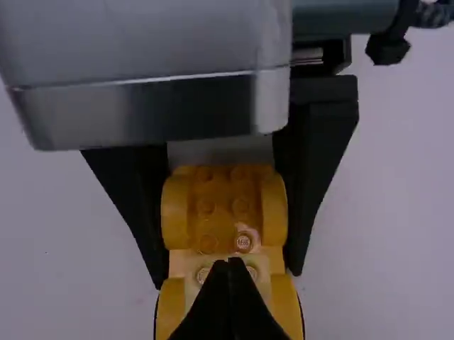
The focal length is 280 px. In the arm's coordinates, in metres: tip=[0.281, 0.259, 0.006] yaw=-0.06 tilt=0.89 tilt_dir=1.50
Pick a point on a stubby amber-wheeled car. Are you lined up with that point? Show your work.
Stubby amber-wheeled car: at (223, 223)
Spot straight below the gripper: (229, 283)
Error right in the image ≈ -0.002 m
Error up in the image ≈ 0.021 m
Image right, in the arm's axes = (cos(yaw), sin(yaw)) = (cos(-0.06), sin(-0.06)) = (0.998, -0.060)
Image up, in the arm's axes = (-sin(yaw), cos(yaw)) = (0.060, 0.998)
Move = error right × image right + error up × image up = -0.002 × (0.998, -0.060) + 0.021 × (0.060, 0.998) = (-0.001, 0.021) m
New position = tip + move = (0.281, 0.259) + (-0.001, 0.021) = (0.280, 0.280) m
Distance to move = √((-0.001)² + 0.021²) = 0.021 m
Lined up (within 0.02 m)? 0.021 ≥ 0.02, so no
